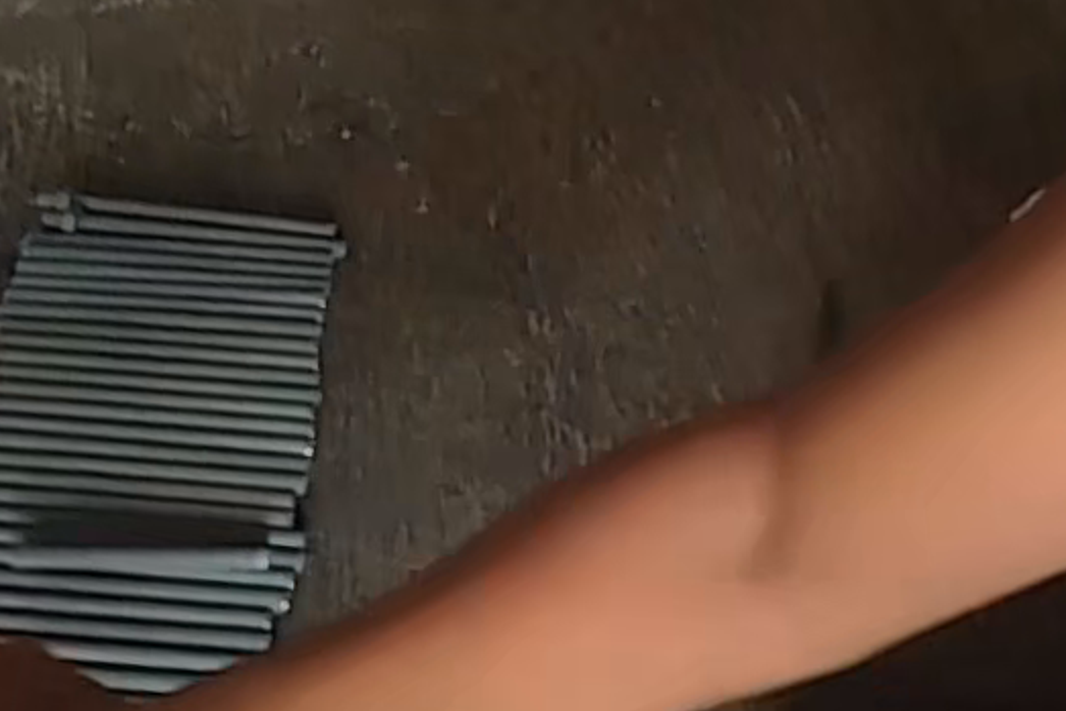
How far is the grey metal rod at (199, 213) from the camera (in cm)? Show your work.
Edges: (34, 197), (337, 227)
True span ≈ 20.1 cm
Span in the image = √((337 − 34)² + (227 − 197)²) = 304 px
Focal length ≈ 1210 px
Depth = focal length × true span ÷ span in the image = 1210 × 20.1 ÷ 304 = 80.0 cm
